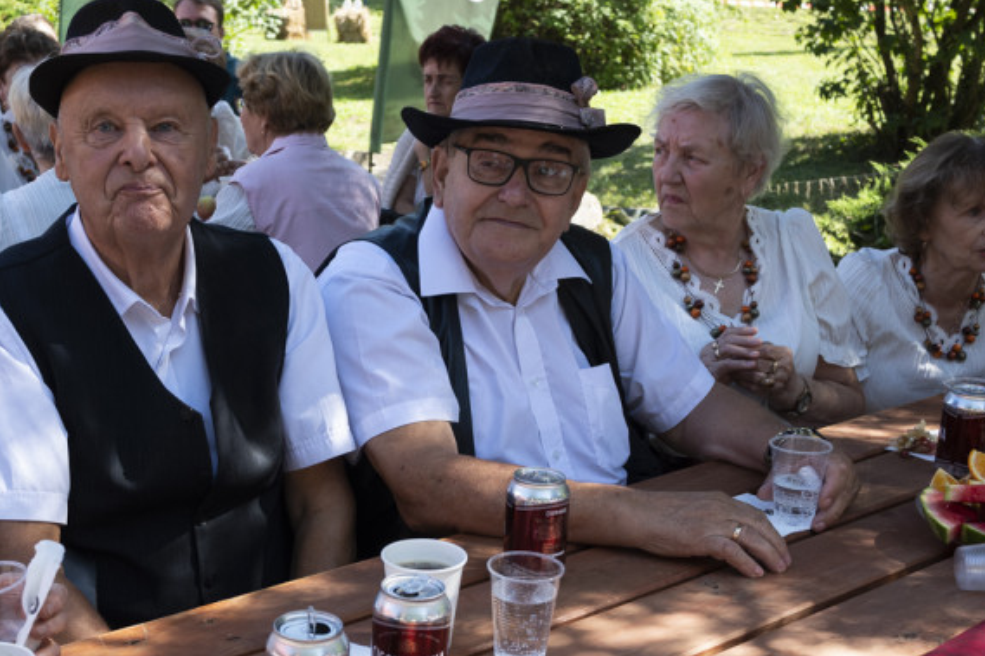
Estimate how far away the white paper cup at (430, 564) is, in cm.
222.9
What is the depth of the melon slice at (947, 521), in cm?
265.6
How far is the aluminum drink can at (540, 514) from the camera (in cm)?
237.1
